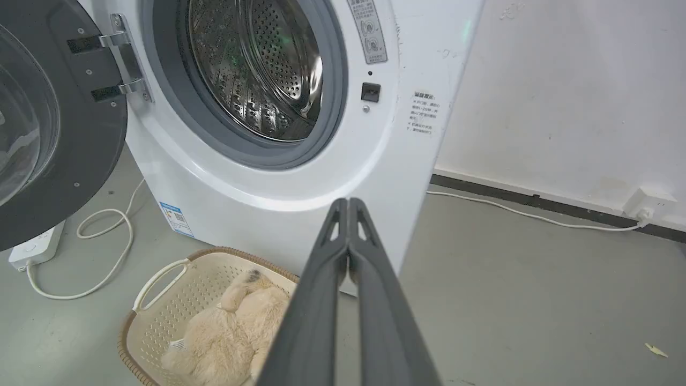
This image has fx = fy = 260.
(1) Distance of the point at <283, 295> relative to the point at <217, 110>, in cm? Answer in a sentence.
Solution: The actual distance between the point at <217, 110> and the point at <283, 295> is close to 38.1 cm.
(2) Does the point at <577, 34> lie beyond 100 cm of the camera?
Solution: Nope
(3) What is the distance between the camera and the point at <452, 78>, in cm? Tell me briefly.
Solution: The depth at the point at <452, 78> is 26.7 cm.
